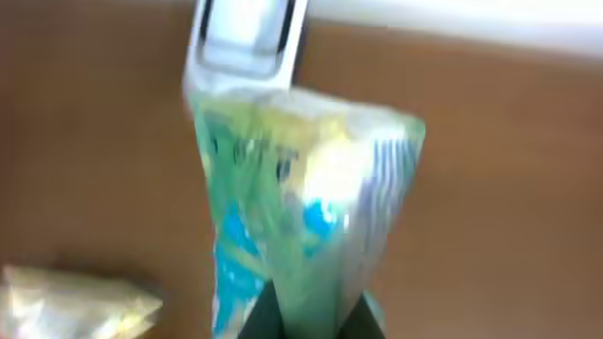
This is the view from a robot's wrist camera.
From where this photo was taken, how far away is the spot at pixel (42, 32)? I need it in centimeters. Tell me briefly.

In this image, the depth of the spot at pixel (42, 32) is roughly 40.6 cm.

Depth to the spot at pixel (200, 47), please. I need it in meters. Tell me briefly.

The range from the camera to the spot at pixel (200, 47) is 0.318 m.

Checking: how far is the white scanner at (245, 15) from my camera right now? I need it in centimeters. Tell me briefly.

The white scanner at (245, 15) has a depth from the camera of 31.5 cm.

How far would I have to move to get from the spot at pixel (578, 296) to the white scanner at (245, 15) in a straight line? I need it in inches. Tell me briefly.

Going straight from the spot at pixel (578, 296) to the white scanner at (245, 15) covers 14.4 in.

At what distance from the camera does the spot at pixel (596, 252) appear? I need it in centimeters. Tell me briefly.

In this image, the depth of the spot at pixel (596, 252) is roughly 32.4 cm.

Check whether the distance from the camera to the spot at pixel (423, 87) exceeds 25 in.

Nope

